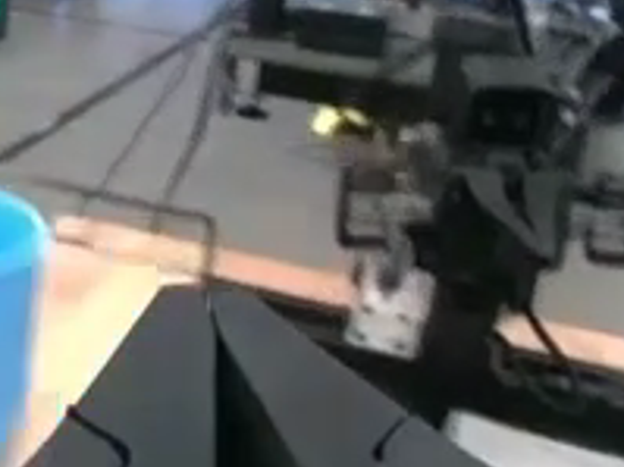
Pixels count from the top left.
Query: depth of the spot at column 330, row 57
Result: 129.8 cm
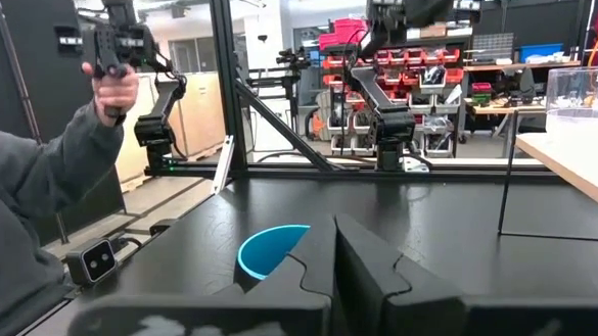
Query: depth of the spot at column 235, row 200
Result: 68.3 cm
